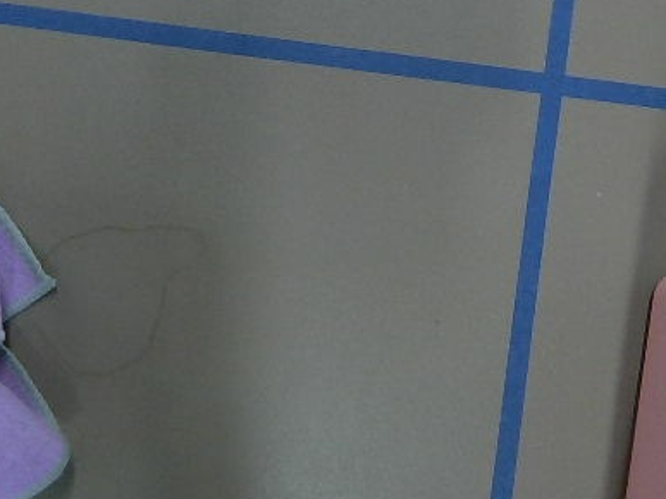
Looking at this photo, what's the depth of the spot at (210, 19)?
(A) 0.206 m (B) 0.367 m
B
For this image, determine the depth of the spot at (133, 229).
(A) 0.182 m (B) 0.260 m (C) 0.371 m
C
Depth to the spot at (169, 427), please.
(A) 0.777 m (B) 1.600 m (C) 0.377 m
C
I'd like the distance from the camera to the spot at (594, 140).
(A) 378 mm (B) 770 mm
A
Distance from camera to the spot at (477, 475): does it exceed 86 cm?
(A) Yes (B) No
B
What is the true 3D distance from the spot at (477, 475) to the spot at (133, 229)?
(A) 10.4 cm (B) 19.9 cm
B
